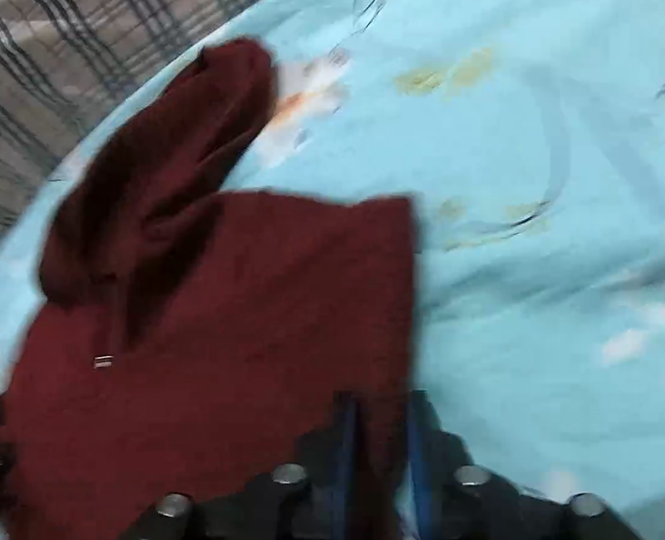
| the spot at (412, 240) depth | 139 mm |
| greater camera distance (the spot at (406, 221), the spot at (67, 171)) | the spot at (67, 171) |
| 3D dist the spot at (657, 330) to the spot at (67, 171) | 543 mm |
| the spot at (344, 531) observed depth | 60 mm |
| depth gap the spot at (329, 289) vs the spot at (510, 269) | 28 mm |
| the spot at (657, 330) depth from viewpoint | 82 mm |
